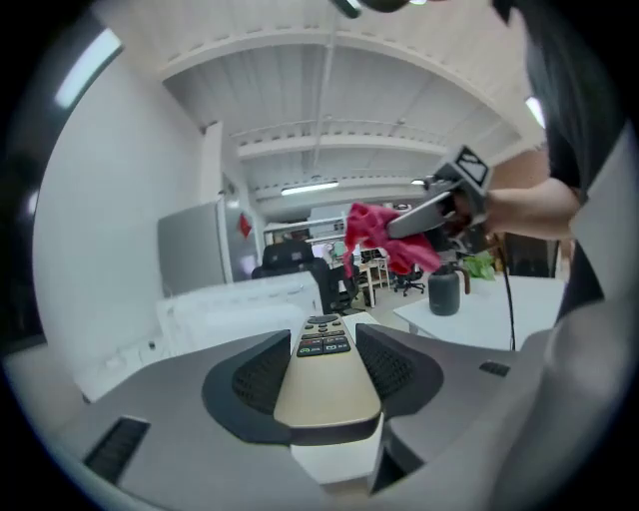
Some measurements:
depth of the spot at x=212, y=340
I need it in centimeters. about 27.8 centimeters
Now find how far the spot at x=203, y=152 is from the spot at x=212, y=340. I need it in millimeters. about 1924 millimeters
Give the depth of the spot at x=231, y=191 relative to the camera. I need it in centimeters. about 153.1 centimeters
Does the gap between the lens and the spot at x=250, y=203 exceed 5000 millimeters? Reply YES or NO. NO
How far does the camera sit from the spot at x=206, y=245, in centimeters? about 72.6 centimeters
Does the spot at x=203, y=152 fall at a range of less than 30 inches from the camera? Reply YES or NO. NO
